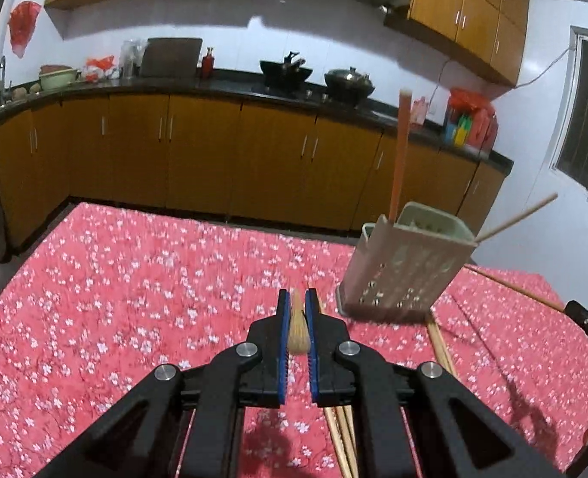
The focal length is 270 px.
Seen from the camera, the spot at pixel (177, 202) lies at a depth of 140 centimetres.
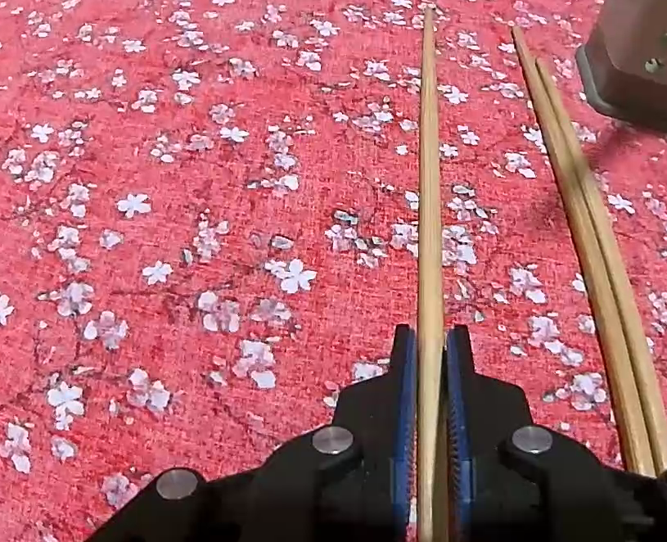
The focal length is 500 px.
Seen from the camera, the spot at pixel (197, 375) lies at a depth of 12 centimetres.
